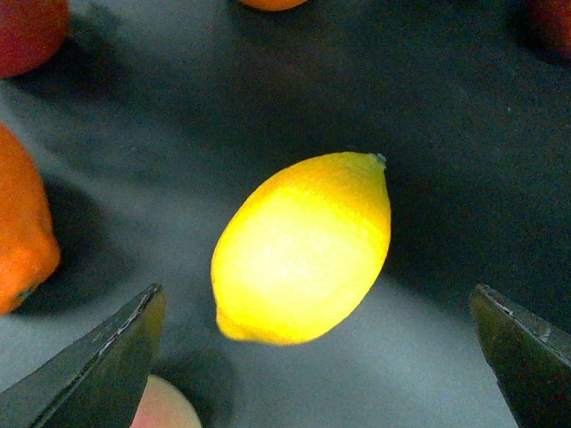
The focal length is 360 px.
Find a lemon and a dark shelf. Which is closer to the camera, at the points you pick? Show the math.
Lemon: at (303, 250), depth: about 12.1 cm
Dark shelf: at (464, 107), depth: about 22.0 cm
Depths: 12.1 < 22.0
Answer: lemon
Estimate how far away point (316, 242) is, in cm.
12.1
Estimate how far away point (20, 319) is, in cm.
17.6
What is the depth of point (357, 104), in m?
0.217
